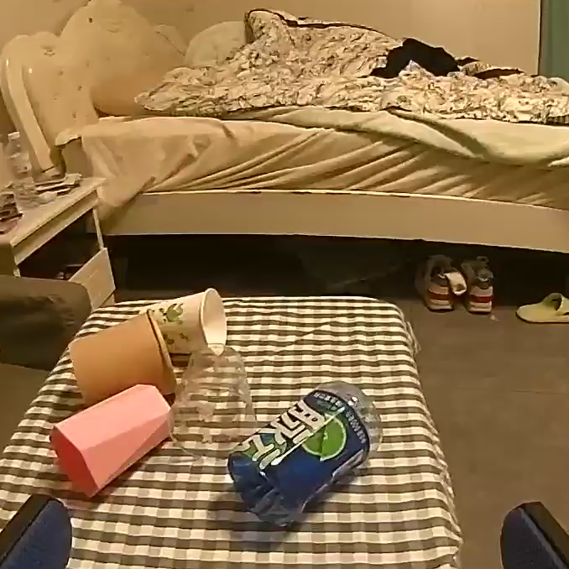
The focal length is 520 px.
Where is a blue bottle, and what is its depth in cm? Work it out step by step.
Location: (323, 438)
Endpoints: (244, 503), (367, 397)
Size in pixels = sqrt((367 - 244)^2 + (503 - 397)^2) = 162 px
Real size: about 12.2 cm
Distance = focal length * real size / size in pixels = 520 * 12.2 / 162 = 39.2 cm
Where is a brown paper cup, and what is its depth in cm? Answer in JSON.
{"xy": [127, 354], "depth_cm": 44.3}
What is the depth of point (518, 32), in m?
2.222
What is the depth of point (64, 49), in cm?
149.9
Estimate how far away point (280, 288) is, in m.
1.745
